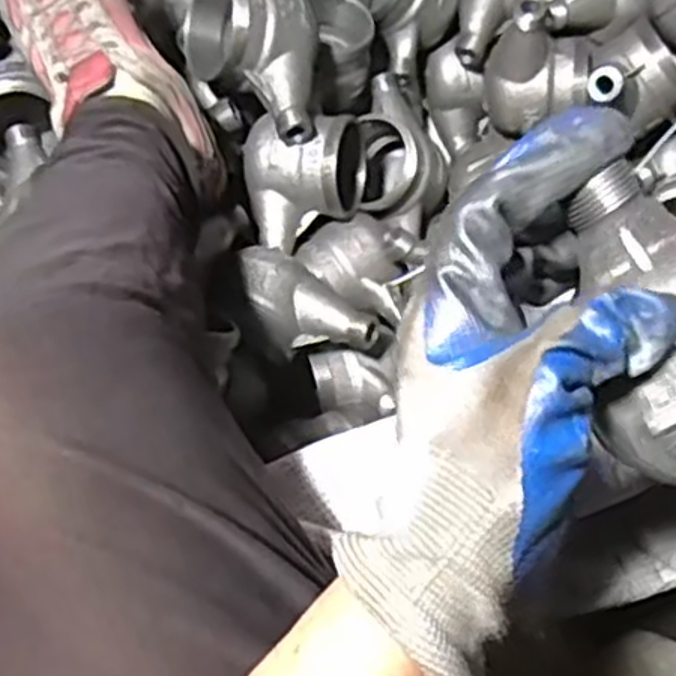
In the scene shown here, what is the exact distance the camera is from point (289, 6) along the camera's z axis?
26.51 inches

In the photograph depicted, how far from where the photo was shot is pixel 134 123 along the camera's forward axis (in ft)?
1.82

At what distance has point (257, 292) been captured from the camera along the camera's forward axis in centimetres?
64.0

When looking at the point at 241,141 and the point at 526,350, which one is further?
the point at 241,141

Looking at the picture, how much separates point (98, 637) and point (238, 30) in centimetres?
49.1

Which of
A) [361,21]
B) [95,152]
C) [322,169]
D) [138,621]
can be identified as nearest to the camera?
[138,621]

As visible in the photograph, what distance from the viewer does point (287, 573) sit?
32.2 centimetres

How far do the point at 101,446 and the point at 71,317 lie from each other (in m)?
0.05

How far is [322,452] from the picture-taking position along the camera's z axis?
46.0cm

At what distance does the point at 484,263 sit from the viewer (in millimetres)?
277

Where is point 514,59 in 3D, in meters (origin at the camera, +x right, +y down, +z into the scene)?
(0.143, -0.225, 0.751)

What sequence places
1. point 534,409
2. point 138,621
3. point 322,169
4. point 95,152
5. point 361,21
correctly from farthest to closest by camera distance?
point 361,21 > point 322,169 > point 95,152 > point 138,621 > point 534,409

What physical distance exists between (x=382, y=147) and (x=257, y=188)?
0.15 metres

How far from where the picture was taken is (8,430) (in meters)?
0.28

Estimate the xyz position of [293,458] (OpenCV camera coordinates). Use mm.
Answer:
(-22, 61, 463)

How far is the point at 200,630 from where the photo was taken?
0.29 m

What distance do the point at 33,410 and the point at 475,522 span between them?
5.49 inches

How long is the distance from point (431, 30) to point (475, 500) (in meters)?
0.65

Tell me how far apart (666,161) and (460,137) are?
0.19 m

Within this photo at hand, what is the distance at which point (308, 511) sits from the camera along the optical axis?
456mm

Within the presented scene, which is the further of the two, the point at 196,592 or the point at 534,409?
the point at 196,592

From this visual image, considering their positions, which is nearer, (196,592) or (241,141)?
(196,592)

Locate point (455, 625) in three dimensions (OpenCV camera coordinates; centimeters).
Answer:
(3.4, 8.2, 25.7)
